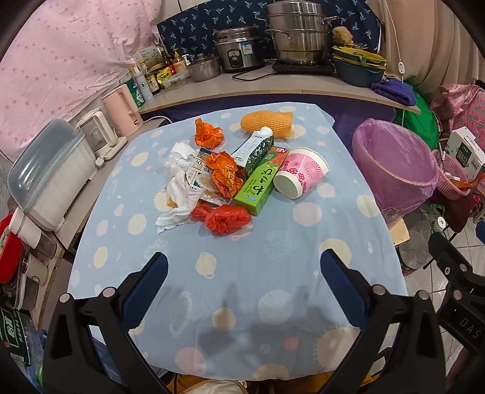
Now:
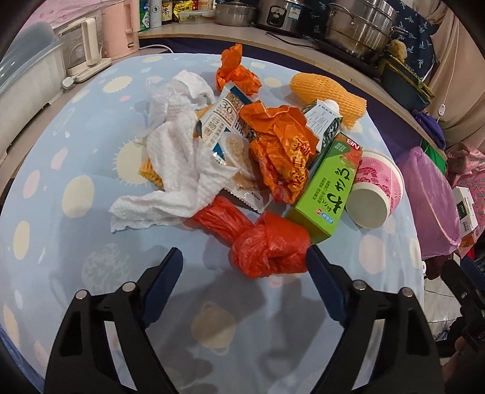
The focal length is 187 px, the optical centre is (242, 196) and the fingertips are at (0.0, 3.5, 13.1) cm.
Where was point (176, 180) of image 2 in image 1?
[182, 202]
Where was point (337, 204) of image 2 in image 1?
[259, 190]
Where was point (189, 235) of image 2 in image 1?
[194, 225]
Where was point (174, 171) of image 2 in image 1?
[180, 198]
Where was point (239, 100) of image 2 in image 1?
[205, 154]
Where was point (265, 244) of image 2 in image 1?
[215, 215]
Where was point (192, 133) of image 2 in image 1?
[183, 179]
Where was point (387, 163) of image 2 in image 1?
[304, 152]
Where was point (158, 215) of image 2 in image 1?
[177, 219]
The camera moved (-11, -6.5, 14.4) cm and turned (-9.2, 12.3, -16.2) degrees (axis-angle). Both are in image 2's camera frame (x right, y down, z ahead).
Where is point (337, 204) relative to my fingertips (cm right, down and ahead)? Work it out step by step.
In image 1: (259, 190)
Lens distortion: too large to triangulate
Depth ≈ 14.9 cm
Right of the camera ≈ 8.3 cm
Down from the camera ≈ 0.7 cm
From the fingertips = (right, down, depth) − fingertips = (8.3, 0.7, 14.9) − (0.0, 3.5, 13.1) = (8.3, -2.8, 1.8) cm
Between the fingers? no
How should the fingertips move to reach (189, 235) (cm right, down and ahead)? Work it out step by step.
In image 1: (194, 225)
Lens distortion: small
With the camera's turn undone = (194, 225) rotated by (9.2, -12.3, 16.2) degrees = (146, 175)
Disparity in y = 175 − 235 = -60 px
Pixels from centre = 175 − 196 = -21 px
Depth = (focal length × move down − pixels from centre × move ahead) / disparity = (187 × (-6.5) − (-21) × 14.4) / (-60) = (-1215.5 − (-302.4)) / (-60) = -913.1 / (-60) = 15.2 cm
Right of the camera ≈ -4.5 cm
Down from the camera ≈ 3.3 cm
From the fingertips = (right, down, depth) − fingertips = (-4.5, 3.3, 15.2) − (0.0, 3.5, 13.1) = (-4.5, -0.2, 2.1) cm
Between the fingers? no
